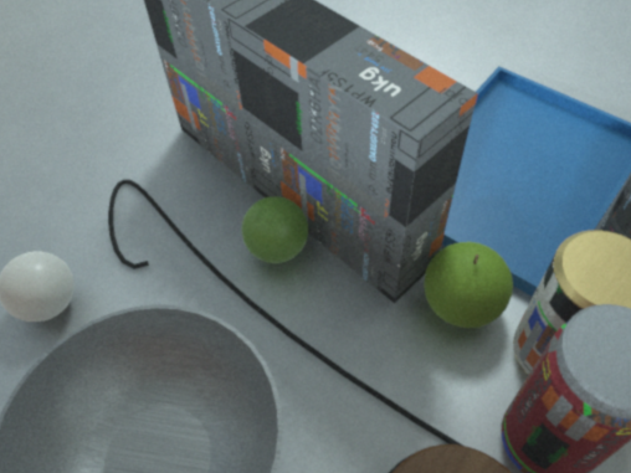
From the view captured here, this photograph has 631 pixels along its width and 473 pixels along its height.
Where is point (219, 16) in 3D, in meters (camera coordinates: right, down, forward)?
(-0.069, -0.157, 0.434)

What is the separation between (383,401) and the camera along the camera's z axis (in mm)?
461

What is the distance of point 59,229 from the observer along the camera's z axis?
22.33 inches

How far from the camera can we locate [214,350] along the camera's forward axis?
45.7cm

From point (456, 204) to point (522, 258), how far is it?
78mm

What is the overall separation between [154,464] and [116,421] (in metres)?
0.045

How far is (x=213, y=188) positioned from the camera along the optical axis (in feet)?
1.935

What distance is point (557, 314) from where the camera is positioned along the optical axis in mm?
398

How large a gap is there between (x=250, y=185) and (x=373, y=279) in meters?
0.158

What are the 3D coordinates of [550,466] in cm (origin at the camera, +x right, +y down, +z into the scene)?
(14.9, 14.5, 39.2)

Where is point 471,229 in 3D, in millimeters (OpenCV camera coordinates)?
(139, -7, 549)

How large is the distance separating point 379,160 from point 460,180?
0.210 meters

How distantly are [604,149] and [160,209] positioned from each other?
16.98 inches

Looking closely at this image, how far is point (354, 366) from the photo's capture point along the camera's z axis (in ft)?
1.578

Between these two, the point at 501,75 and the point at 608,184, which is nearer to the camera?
the point at 608,184

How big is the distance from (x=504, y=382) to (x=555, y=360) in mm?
139

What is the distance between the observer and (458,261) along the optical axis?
0.462 metres

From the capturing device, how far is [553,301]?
1.298 feet

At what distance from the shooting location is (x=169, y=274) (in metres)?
0.535
